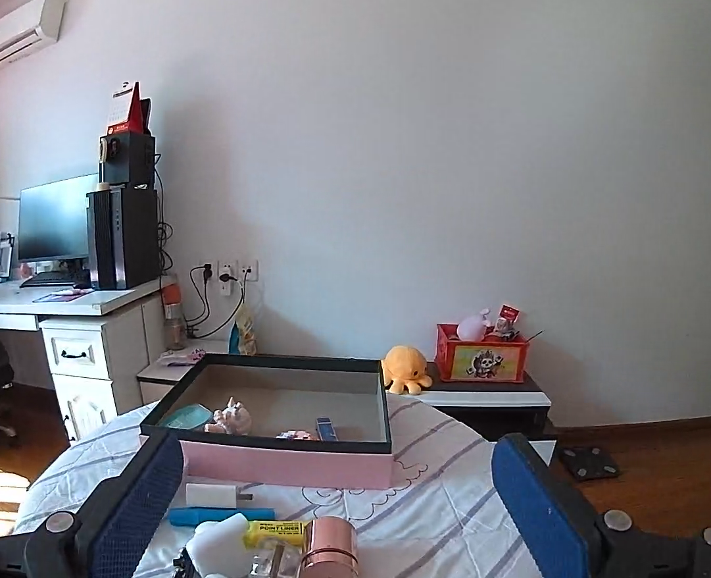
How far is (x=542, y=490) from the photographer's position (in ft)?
0.252

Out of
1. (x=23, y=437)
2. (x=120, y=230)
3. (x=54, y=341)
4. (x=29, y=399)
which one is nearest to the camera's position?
(x=54, y=341)

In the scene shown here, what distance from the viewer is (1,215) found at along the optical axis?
5.224ft

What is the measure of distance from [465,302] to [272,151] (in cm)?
97.7

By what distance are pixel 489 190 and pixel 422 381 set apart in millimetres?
790

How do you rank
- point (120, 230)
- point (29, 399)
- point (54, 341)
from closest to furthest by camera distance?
point (54, 341)
point (120, 230)
point (29, 399)

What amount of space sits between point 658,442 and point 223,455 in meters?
2.214

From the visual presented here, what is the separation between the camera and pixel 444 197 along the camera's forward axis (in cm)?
153.8

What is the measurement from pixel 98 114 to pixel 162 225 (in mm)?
683

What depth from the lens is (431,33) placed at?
4.691 feet

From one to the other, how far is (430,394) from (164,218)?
1271 mm

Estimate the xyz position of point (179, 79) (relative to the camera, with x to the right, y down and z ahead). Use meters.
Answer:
(-0.739, -0.926, 1.475)

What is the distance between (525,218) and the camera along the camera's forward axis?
153.9 centimetres

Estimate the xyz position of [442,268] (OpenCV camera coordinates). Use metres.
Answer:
(0.346, -0.082, 1.582)

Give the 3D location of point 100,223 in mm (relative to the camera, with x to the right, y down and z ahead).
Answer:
(-897, -253, 1225)

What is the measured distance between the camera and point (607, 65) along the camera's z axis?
1406 millimetres

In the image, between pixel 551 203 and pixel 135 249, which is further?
pixel 551 203

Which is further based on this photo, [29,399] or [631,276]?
[29,399]

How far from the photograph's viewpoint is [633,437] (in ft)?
5.436

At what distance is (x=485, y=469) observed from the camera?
42.2 cm

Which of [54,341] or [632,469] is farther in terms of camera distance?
[632,469]

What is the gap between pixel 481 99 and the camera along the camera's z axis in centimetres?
147.1

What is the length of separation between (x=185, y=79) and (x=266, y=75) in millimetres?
361
